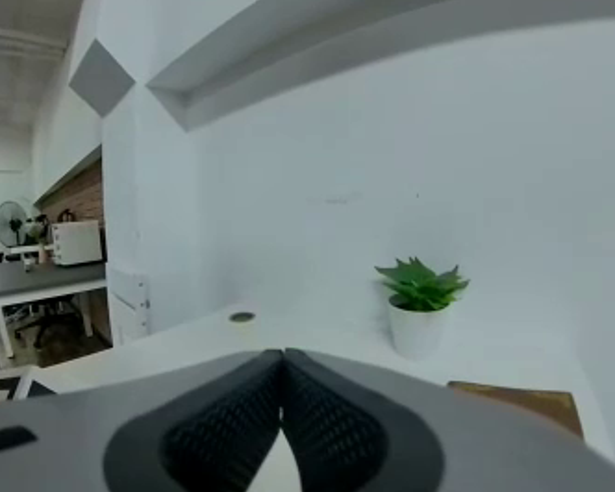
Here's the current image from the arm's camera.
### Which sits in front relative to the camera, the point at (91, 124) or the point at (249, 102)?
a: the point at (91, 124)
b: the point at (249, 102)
b: the point at (249, 102)

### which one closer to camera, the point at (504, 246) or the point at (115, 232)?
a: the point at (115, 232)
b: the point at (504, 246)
b: the point at (504, 246)

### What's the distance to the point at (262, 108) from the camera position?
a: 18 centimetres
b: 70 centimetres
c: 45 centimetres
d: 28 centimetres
b: 70 centimetres

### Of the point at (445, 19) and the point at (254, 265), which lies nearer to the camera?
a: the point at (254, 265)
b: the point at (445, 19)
b: the point at (445, 19)

